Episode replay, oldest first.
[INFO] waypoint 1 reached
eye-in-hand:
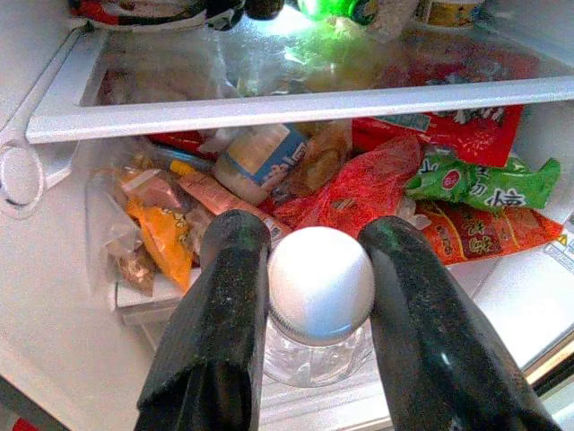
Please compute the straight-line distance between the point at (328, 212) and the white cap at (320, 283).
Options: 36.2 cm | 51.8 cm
36.2 cm
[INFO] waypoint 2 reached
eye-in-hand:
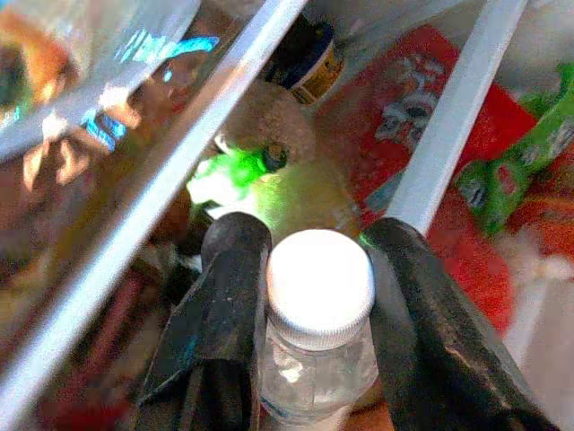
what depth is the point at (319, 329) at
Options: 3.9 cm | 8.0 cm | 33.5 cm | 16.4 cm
8.0 cm
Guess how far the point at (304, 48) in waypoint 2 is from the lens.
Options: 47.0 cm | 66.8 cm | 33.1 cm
47.0 cm
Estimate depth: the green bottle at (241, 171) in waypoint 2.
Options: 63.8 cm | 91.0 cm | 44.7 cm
44.7 cm
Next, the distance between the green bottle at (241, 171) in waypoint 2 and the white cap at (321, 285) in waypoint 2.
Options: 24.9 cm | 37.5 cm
37.5 cm
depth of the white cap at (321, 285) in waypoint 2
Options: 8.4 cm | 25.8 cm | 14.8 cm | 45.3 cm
8.4 cm
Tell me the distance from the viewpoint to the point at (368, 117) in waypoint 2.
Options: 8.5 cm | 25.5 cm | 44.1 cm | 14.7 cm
44.1 cm
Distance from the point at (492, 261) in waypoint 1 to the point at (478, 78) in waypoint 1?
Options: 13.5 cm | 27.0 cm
27.0 cm
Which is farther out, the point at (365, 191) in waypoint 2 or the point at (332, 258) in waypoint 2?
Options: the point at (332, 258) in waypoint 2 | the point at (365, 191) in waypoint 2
the point at (365, 191) in waypoint 2
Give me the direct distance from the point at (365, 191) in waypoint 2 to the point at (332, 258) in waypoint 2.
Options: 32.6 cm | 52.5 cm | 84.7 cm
32.6 cm
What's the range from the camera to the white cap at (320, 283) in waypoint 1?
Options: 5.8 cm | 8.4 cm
8.4 cm
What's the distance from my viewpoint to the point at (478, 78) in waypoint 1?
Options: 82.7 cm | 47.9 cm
47.9 cm
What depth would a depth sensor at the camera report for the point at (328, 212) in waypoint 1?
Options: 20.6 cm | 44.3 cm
44.3 cm
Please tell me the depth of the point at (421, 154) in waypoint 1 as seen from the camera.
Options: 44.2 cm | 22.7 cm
44.2 cm
